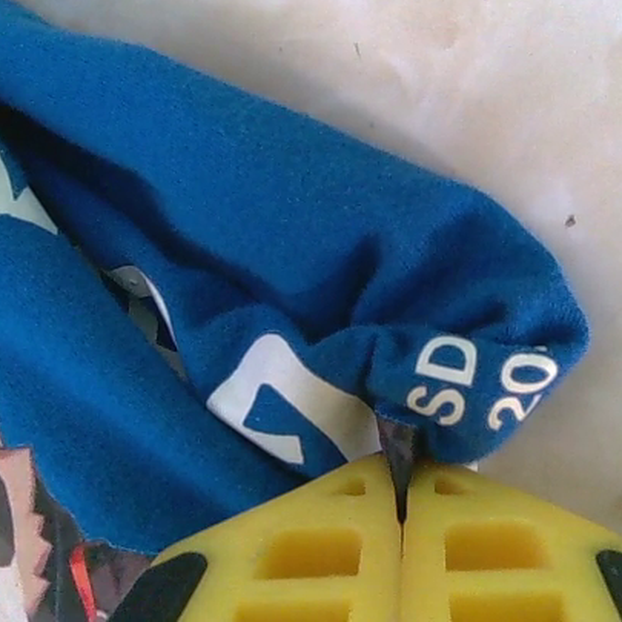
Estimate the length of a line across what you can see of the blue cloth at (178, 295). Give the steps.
True span ≈ 7.0 cm
Opposite edges: (79, 529), (263, 98)
Span in the image = √((263 − 79)² + (529 − 98)²) = 469 px
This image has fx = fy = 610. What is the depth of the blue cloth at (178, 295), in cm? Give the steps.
Depth = focal length × true span / span in the image = 610 × 7.0 / 469 = 9.1 cm
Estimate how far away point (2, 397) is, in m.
0.093
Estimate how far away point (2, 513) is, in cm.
9.6
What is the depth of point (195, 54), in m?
0.105
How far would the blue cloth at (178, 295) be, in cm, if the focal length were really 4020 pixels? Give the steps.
Depth = focal length × true span / span in the image = 4020 × 7.0 / 469 = 60.0 cm
